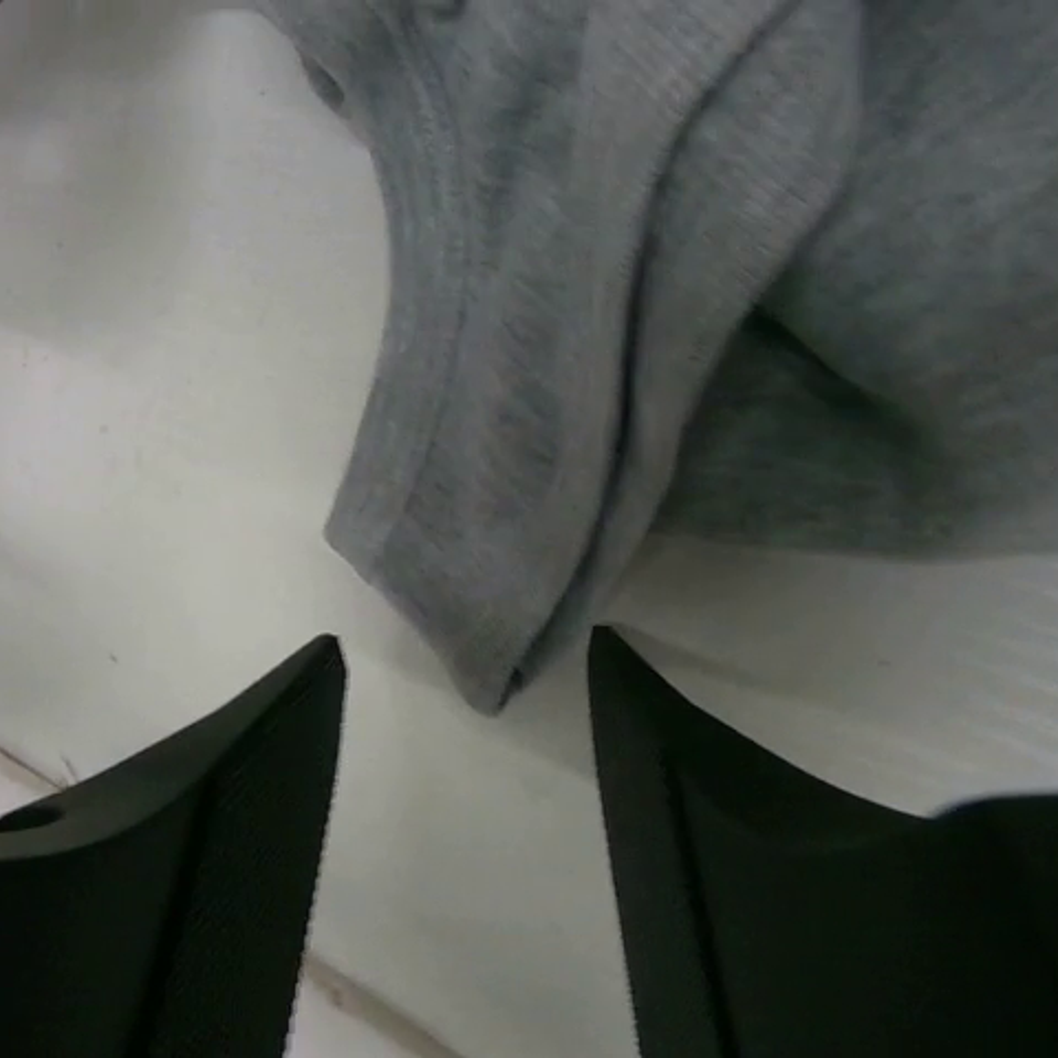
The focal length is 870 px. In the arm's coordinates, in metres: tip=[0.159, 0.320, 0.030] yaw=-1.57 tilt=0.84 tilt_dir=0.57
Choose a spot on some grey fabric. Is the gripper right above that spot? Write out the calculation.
Grey fabric: pixel (854, 247)
Where the gripper would land: (494, 633)
Error right in the picture ~ 0.058 m
Error up in the picture ~ 0.063 m
Picture right, in the arm's axes = (cos(yaw), sin(yaw)) = (cos(-1.57), sin(-1.57)) = (0.001, -1.000)
Picture up, in the arm's axes = (-sin(yaw), cos(yaw)) = (1.000, 0.001)
Move = error right * picture right + error up * picture up = 0.058 * (0.001, -1.000) + 0.063 * (1.000, 0.001) = (0.063, -0.058) m
New position = tip + move = (0.159, 0.320) + (0.063, -0.058) = (0.222, 0.262) m
Distance to move = sqrt(0.063**2 + (-0.058)**2) = 0.086 m
Lined up (within 0.02 m)? 0.086 >= 0.02, so no
